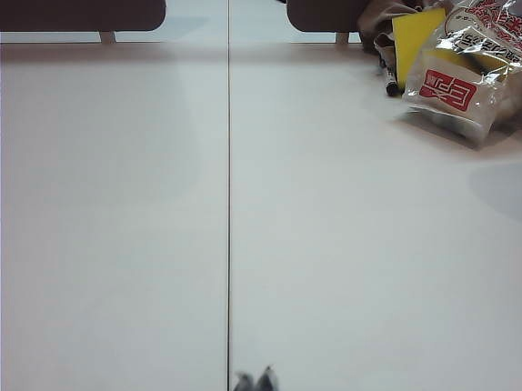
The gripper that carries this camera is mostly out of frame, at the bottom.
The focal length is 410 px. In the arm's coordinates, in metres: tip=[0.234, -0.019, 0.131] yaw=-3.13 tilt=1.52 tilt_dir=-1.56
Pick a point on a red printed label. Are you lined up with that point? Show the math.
Red printed label: pixel (447, 90)
Spot straight below the gripper: below the picture
Offset right in the picture ≈ 0.164 m
Offset up in the picture ≈ 0.386 m
Picture right, in the arm's axes = (cos(yaw), sin(yaw)) = (cos(-3.13), sin(-3.13)) = (-1.000, -0.012)
Picture up, in the arm's axes = (-sin(yaw), cos(yaw)) = (0.012, -1.000)
Move = offset right × picture right + offset up × picture up = 0.164 × (-1.000, -0.012) + 0.386 × (0.012, -1.000) = (-0.159, -0.388) m
New position = tip + move = (0.234, -0.019) + (-0.159, -0.388) = (0.075, -0.407) m
Length of the move = √((-0.159)² + (-0.388)²) = 0.419 m
Lined up (within 0.02 m)? 0.419 ≥ 0.02, so no
